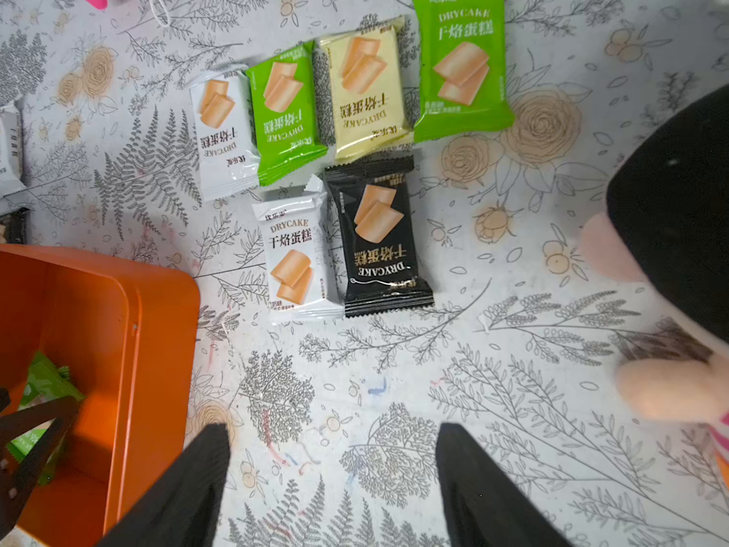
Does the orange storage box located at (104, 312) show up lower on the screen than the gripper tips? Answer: Nope
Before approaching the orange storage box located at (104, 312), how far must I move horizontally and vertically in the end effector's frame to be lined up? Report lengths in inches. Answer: Left: 8.0 in, then down: 3.3 in
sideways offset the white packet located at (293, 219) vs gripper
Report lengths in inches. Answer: Left: 1.1 in
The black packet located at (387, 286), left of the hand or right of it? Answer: Right
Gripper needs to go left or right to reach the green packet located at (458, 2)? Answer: Right
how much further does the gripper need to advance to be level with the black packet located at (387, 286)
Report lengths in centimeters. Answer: 10.3 cm
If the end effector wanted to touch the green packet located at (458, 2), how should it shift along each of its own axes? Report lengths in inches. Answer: Right: 2.7 in, then up: 4.9 in, then forward: 6.2 in
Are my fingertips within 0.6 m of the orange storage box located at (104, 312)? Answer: Yep
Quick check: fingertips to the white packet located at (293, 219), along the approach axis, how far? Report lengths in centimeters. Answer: 13.8 cm
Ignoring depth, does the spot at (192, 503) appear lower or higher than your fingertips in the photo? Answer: Lower
